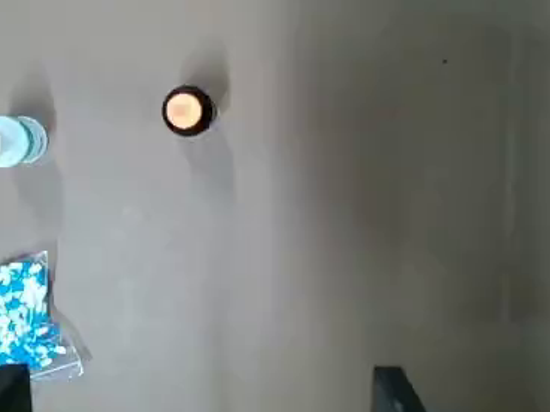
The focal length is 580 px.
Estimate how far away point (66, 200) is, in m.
0.584
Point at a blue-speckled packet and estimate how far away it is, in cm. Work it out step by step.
Pixel: (12, 290)
Opposite edges: (4, 263), (42, 378)
Span in the image = √((42 − 4)² + (378 − 263)²) = 121 px
Physical span ≈ 12.7 cm
Distance from the camera = focal length × physical span ÷ span in the image = 580 × 12.7 ÷ 121 = 60.9 cm
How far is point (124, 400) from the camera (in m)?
0.607
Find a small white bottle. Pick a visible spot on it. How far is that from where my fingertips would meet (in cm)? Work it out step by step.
Where the fingertips would meet: at (205, 375), depth ≈ 15.6 cm
Small white bottle: at (5, 142), depth ≈ 49.5 cm
Ahead = object depth − fingertip depth = 49.5 − 15.6 = 33.9 cm
Right of the fingertips ≈ -18.9 cm
Down from the fingertips ≈ -8.9 cm
Distance = √(ahead² + right² + down²) = √(33.9² + (-18.9)² + (-8.9)²) = 39.8 cm
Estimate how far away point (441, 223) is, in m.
0.586
